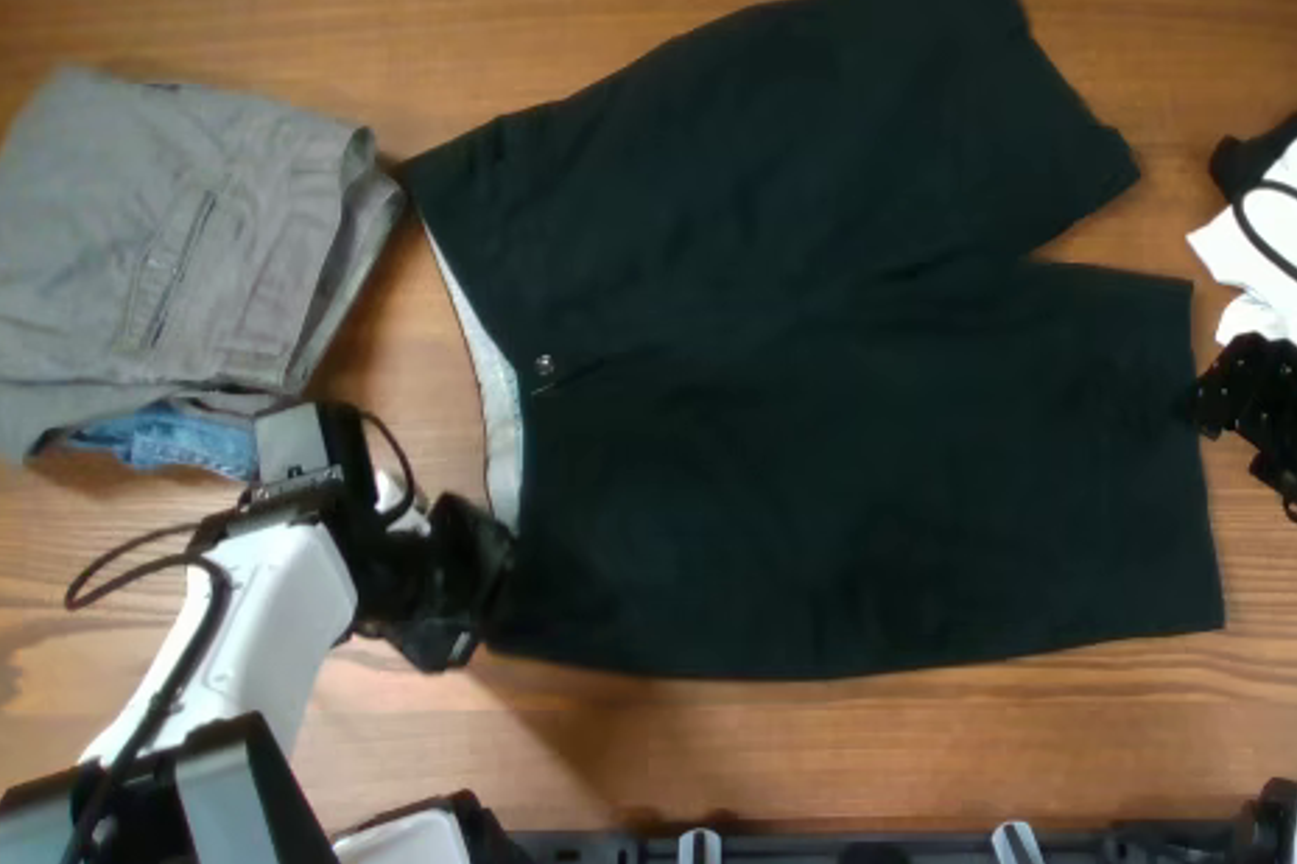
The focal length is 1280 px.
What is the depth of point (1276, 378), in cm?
74.6
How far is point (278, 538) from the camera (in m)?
0.598
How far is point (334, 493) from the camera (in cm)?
64.9
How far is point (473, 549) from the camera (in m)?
0.795
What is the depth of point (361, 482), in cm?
73.2
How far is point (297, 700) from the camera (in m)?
0.538
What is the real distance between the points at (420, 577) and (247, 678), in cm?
25.2
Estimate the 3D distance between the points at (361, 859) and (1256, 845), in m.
0.467
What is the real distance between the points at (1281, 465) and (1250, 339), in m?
0.078
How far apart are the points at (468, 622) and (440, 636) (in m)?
0.022
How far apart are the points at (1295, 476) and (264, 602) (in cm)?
55.7
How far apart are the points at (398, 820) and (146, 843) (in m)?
0.231
